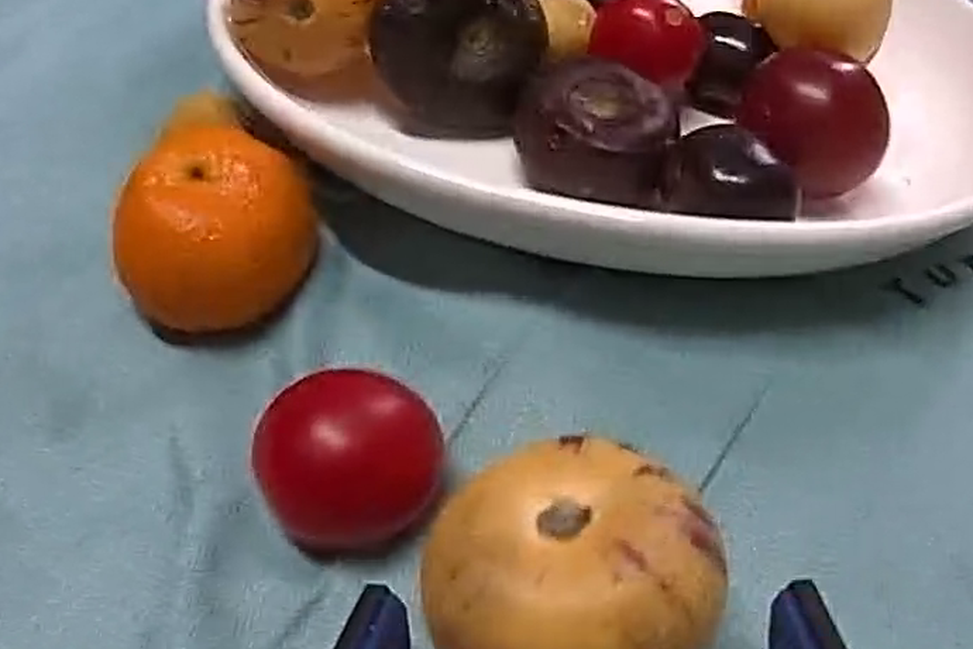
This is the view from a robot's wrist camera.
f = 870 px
[request] If the photo were cut vertically halfway between the tan melon and the red plum, would the tan melon be on the right or left piece?
[reply] Right
[request] If the red plum were pushed straight toward the tan melon, which way would it move from the camera's view, right or left?
[reply] Right
[request] Measuring in pixels up from the bottom edge of the photo, is the red plum at a greater height than the tan melon?
[reply] Yes
[request] In a NumPy image array indexed as img[row, col] with row 0 at the top, is the row index of the tan melon larger than that of the red plum?
[reply] Yes
